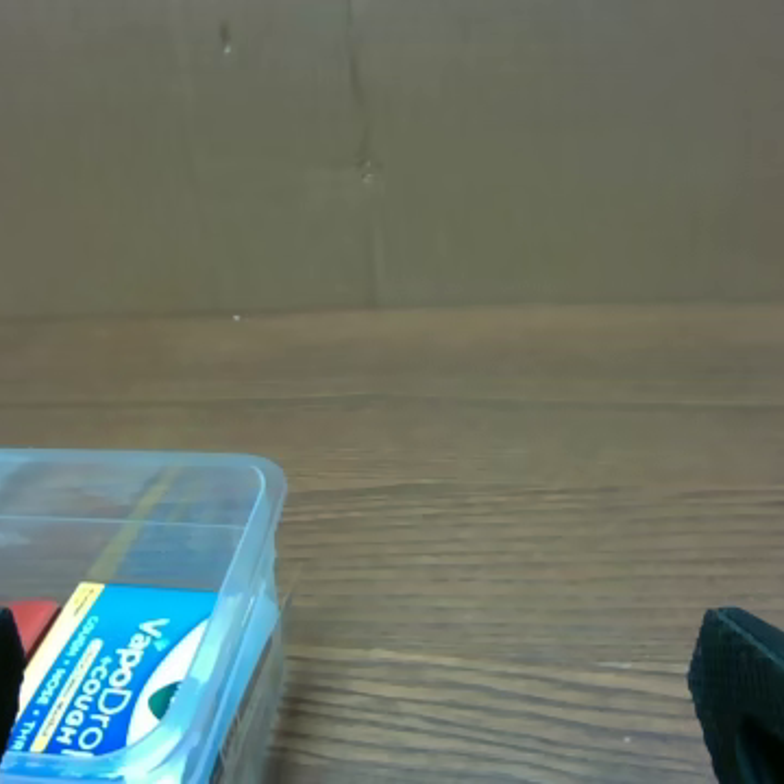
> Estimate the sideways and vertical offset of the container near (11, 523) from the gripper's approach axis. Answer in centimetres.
It's 15.0 centimetres left and 11.3 centimetres down in the gripper's frame.
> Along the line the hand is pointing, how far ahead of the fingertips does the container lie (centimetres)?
That'd be 18.6 centimetres.
